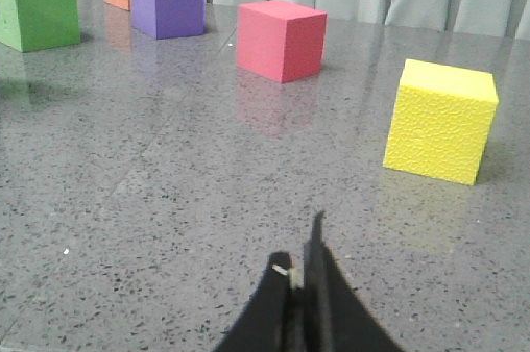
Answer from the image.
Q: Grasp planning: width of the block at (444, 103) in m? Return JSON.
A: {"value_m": 0.058}
